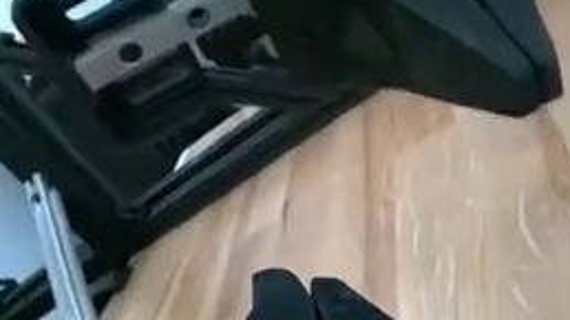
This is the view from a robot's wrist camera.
- Distance, the spot at (341, 3) to the spot at (290, 25) (centimeters)? Reply in plain English.
- The Euclidean distance from the spot at (341, 3) to the spot at (290, 25) measures 2.1 cm.
- Give the depth of the spot at (93, 224) relative to the camera. (in centimeters) Reply in plain English.
- The spot at (93, 224) is at a depth of 58.9 cm.
- Depth of the spot at (74, 80) minus depth of the spot at (341, 3) (centimeters)? Reply in plain English.
- Measured from the camera, the spot at (74, 80) sits behind the spot at (341, 3) by 3.6 cm.
- Looking at this photo, what's the depth of the spot at (290, 25) (centimeters)? Reply in plain English.
- Along the camera's viewing axis, the spot at (290, 25) is 17.3 cm out.
- What's the length of the vector from the spot at (500, 182) to the spot at (93, 224) (centimeters)? Reply in plain English.
- The distance separating the spot at (500, 182) and the spot at (93, 224) is roughly 37.4 cm.
